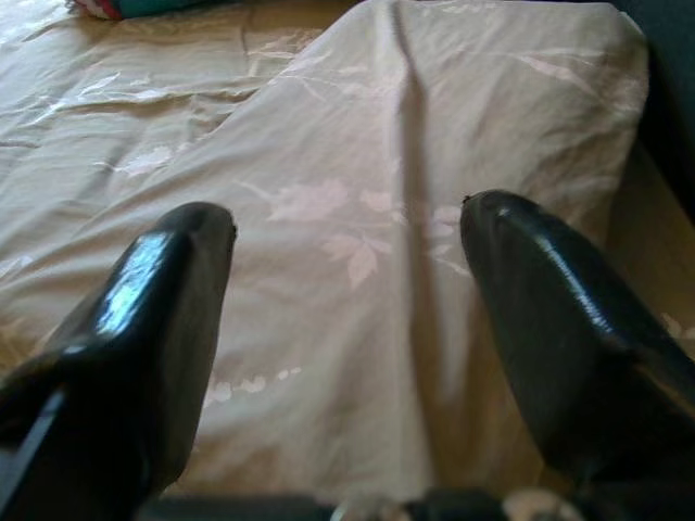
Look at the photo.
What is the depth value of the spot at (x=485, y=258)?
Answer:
3.6 in
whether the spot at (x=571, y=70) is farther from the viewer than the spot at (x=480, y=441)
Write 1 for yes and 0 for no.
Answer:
1
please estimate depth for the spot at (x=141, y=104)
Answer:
25.1 in
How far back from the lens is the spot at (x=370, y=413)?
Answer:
8.3 in
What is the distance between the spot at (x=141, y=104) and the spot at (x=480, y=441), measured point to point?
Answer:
25.6 in
